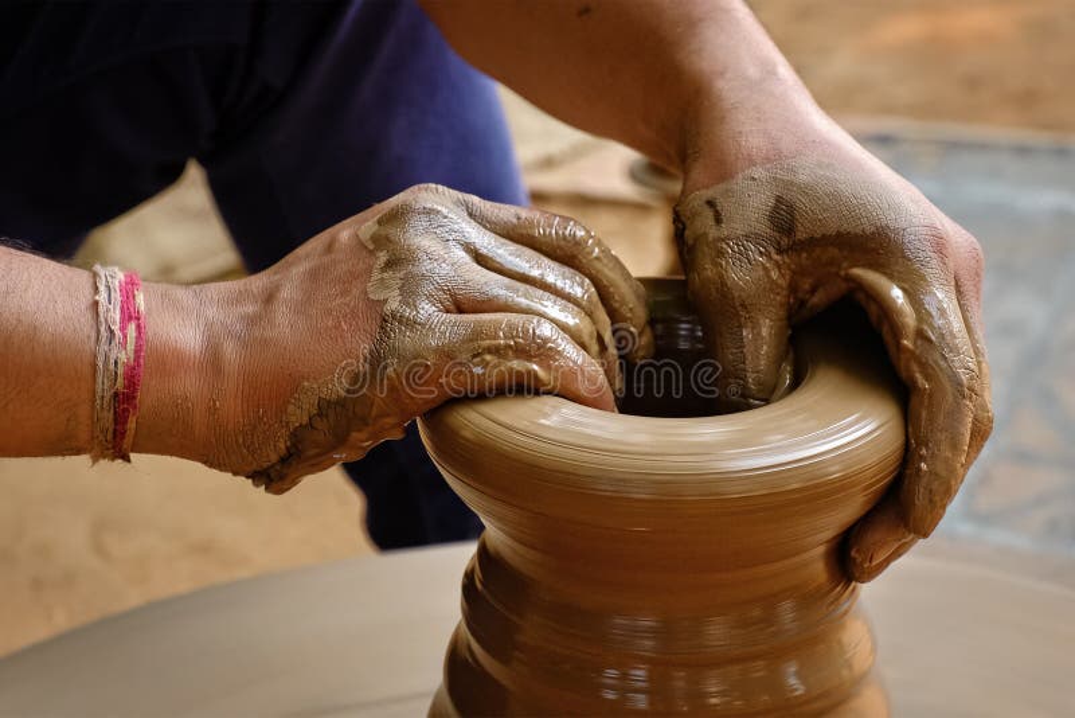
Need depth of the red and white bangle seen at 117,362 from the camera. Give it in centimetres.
73.4 cm
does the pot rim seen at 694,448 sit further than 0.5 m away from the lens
Yes
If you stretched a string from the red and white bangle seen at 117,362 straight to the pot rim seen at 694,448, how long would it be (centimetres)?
22.6 cm
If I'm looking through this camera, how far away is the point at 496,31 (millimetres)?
906 mm
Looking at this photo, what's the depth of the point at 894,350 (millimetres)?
712 mm
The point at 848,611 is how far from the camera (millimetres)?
708 mm
